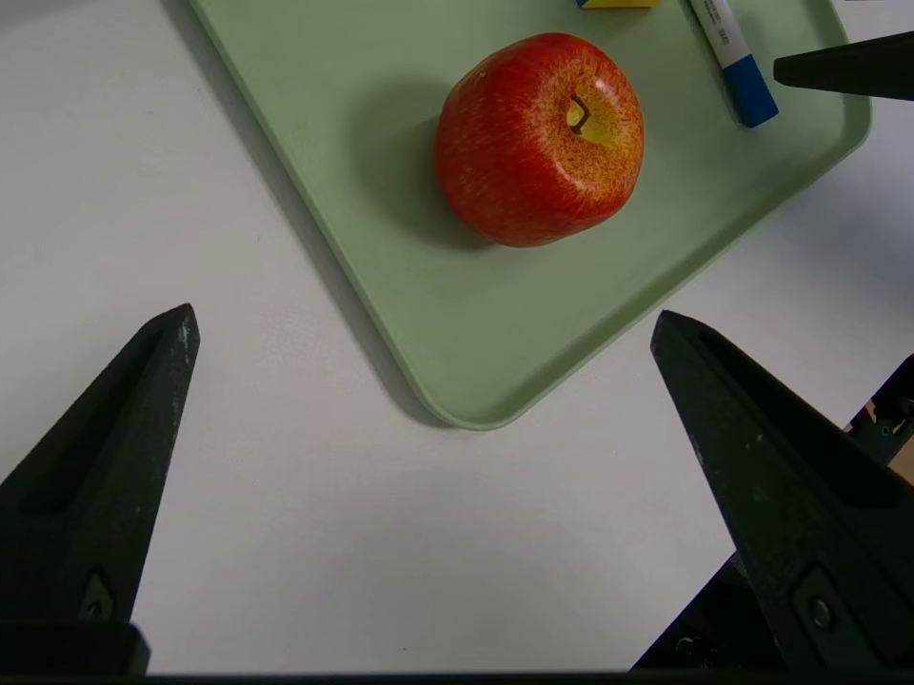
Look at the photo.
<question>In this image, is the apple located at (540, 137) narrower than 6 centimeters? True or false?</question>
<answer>False.</answer>
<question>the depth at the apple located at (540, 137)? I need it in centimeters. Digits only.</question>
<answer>21.2</answer>
